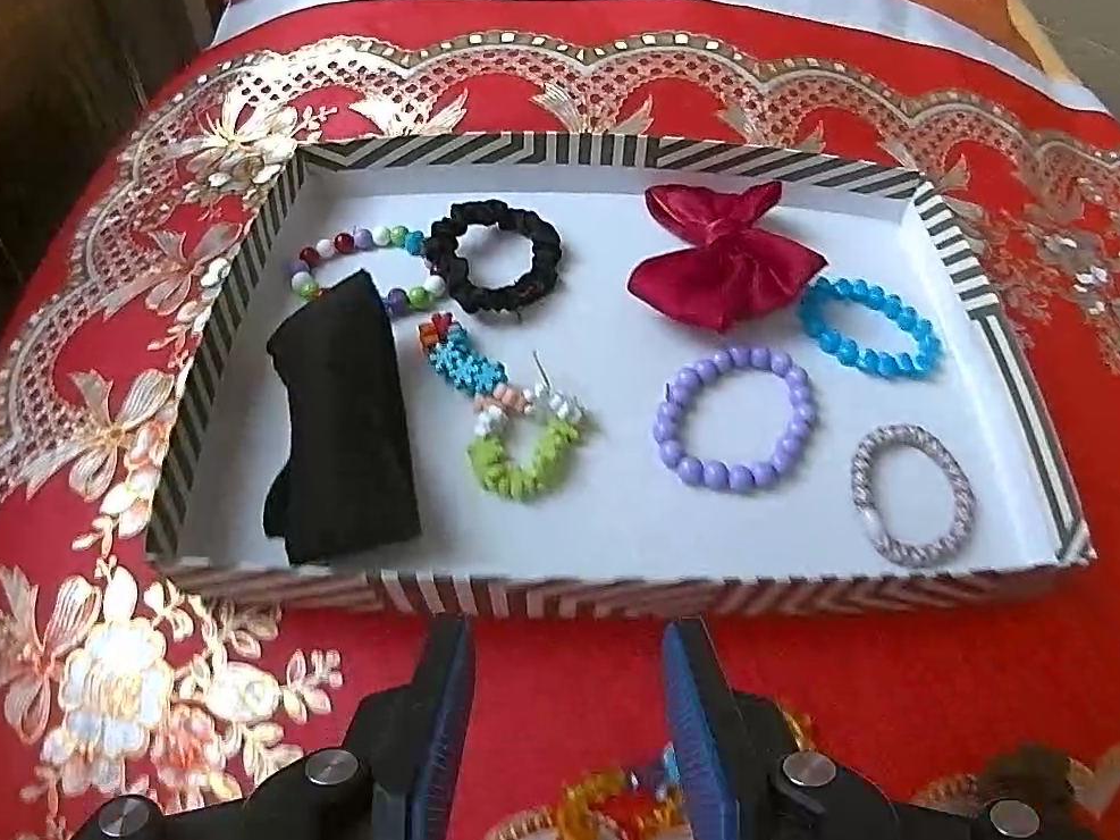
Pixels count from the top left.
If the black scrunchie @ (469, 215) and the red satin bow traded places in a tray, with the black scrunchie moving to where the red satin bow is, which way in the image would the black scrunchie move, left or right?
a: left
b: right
b
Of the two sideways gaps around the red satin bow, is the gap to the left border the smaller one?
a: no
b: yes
a
